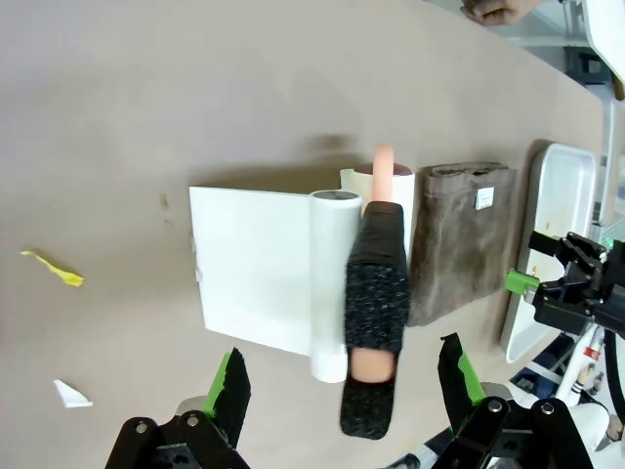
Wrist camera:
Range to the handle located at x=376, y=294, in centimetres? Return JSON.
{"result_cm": 10.7}
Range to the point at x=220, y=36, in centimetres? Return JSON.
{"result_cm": 18.9}
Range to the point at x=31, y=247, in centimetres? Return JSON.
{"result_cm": 16.5}
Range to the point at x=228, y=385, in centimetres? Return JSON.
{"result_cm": 11.3}
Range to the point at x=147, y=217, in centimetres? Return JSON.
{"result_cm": 20.2}
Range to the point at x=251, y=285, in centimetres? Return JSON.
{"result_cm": 21.2}
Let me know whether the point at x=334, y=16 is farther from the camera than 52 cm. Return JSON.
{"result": false}
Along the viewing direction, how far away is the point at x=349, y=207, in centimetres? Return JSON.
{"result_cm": 16.0}
